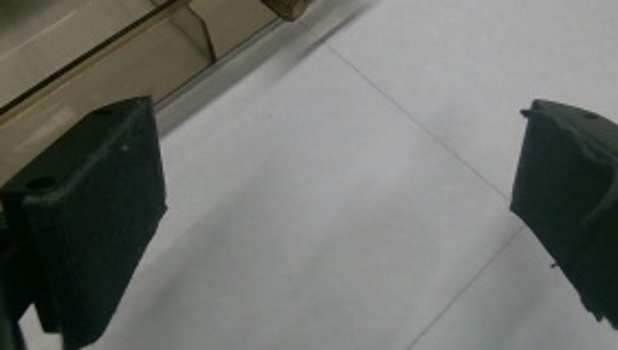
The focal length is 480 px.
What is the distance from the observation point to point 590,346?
0.350 feet

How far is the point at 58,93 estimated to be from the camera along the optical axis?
10.3 centimetres

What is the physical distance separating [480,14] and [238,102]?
8.0cm

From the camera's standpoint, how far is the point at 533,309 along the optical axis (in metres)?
0.11

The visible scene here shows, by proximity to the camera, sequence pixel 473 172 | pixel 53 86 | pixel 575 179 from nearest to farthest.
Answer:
1. pixel 575 179
2. pixel 53 86
3. pixel 473 172

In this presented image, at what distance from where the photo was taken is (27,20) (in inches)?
5.77

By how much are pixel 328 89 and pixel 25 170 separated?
0.282 ft

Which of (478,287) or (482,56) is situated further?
(482,56)

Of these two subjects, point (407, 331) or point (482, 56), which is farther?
point (482, 56)

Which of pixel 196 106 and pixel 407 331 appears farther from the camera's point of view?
pixel 196 106

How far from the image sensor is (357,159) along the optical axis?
12.7 centimetres

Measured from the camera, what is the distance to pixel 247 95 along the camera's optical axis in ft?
0.45

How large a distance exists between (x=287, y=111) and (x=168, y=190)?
39mm

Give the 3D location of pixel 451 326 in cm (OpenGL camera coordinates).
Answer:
(3.3, -3.5, -10.9)

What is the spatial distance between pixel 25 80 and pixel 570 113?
13.9 cm

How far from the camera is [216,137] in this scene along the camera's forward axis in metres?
0.13

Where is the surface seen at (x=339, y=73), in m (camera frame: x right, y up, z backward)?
(0.009, 0.029, -0.138)

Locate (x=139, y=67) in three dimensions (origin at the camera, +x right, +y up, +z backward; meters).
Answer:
(-0.042, 0.027, -0.117)

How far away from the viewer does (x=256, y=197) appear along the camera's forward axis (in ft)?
0.40

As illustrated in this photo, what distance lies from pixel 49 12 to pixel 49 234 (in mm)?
113

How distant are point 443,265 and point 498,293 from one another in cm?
1.4

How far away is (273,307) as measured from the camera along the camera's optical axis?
111 millimetres

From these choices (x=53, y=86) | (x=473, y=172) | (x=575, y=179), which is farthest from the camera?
(x=473, y=172)
